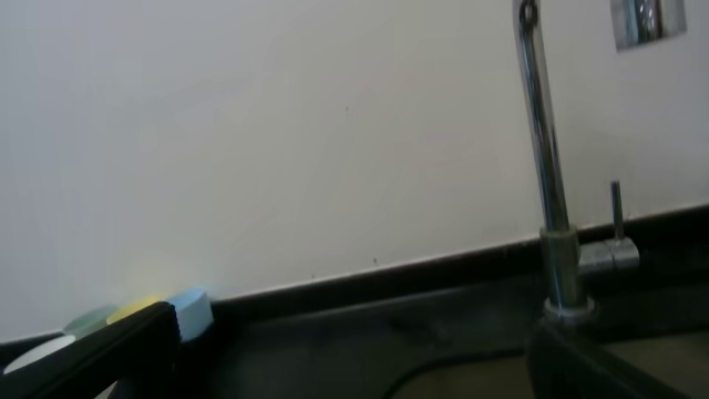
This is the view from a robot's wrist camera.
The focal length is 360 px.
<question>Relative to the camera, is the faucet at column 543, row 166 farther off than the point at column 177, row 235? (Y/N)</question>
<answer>N</answer>
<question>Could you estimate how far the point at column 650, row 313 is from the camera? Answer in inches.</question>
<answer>14.6 inches</answer>
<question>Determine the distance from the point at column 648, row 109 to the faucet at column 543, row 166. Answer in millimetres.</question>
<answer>198 millimetres</answer>
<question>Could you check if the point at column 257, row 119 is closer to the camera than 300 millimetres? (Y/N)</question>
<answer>N</answer>
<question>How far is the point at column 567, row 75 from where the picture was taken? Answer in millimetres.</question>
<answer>447 millimetres</answer>
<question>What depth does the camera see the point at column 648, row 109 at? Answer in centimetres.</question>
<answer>44.4 centimetres</answer>
